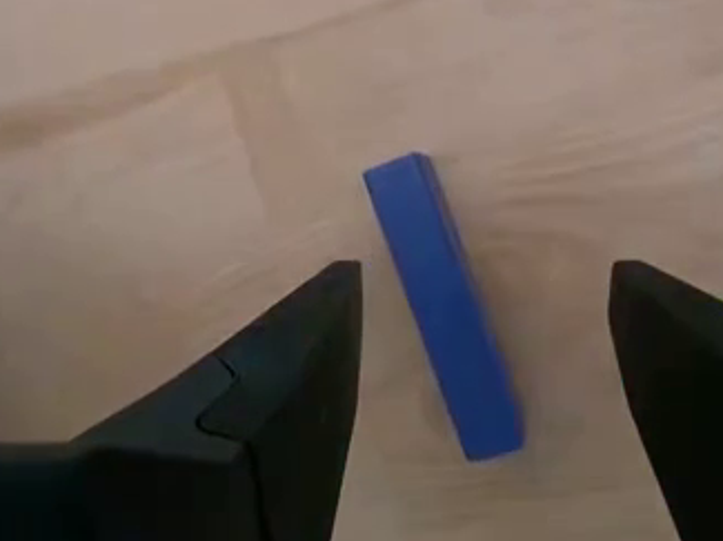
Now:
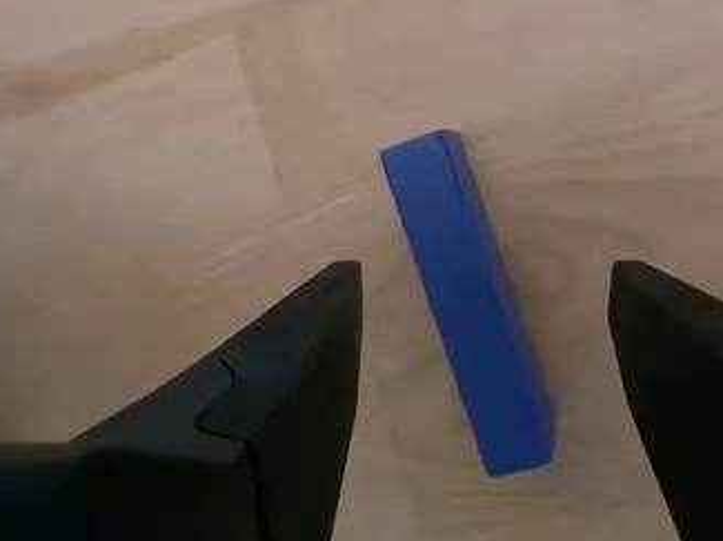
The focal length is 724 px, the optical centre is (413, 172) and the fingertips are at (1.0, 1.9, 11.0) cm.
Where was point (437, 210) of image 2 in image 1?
[416, 224]
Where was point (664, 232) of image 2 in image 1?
[615, 239]
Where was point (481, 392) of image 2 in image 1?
[459, 387]
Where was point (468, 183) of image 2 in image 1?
[440, 200]
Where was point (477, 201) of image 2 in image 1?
[448, 216]
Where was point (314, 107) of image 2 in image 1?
[298, 138]
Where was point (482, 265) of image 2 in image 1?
[458, 272]
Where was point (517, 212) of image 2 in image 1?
[483, 227]
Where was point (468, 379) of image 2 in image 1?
[447, 376]
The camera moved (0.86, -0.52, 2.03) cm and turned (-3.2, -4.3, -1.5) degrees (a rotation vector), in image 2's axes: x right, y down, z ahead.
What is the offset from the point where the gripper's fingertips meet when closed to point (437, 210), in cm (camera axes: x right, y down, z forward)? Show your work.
In image 1: (416, 224)
Lens distortion: small
Without the rotation = (416, 224) rotated by (3.2, 4.3, 1.5) degrees = (470, 184)
Disparity in x = 470 - 437 = 33 px
Pixels from centre = 470 - 413 = 57 px
Depth = (focal length * move right - pixels from centre * move ahead) / disparity = (724 * 0.86 - 57 * 2.03) / 33 = (622.64 - 115.71) / 33 = 506.93 / 33 = 15.4 cm
Right of the camera = (x - centre x) * depth / focal length = (437 - 413) * 15.4 / 724 = 0.5 cm
Down from the camera = (y - centre y) * depth / focal length = (210 - 172) * 15.4 / 724 = 0.8 cm
Offset = (right, down, depth) - fingertips = (0.5, 0.8, 15.4) - (1.0, 1.9, 11.0) = (-0.5, -1.1, 4.4) cm
Would closing now pinch that exact spot? no
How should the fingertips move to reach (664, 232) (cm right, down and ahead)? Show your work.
In image 1: (615, 239)
Lens distortion: small
Without the rotation = (615, 239) rotated by (3.2, 4.3, 1.5) degrees = (673, 206)
Disparity in y = 206 - 232 = -26 px
Pixels from centre = 206 - 172 = 34 px
Depth = (focal length * move down - pixels from centre * move ahead) / disparity = (724 * (-0.52) - 34 * 2.03) / (-26) = (-376.48 - 69.02) / (-26) = -445.5 / (-26) = 17.1 cm
Right of the camera = (x - centre x) * depth / focal length = (664 - 413) * 17.1 / 724 = 5.9 cm
Down from the camera = (y - centre y) * depth / focal length = (232 - 172) * 17.1 / 724 = 1.4 cm
Offset = (right, down, depth) - fingertips = (5.9, 1.4, 17.1) - (1.0, 1.9, 11.0) = (4.9, -0.5, 6.1) cm
Would closing now pinch that exact spot? no
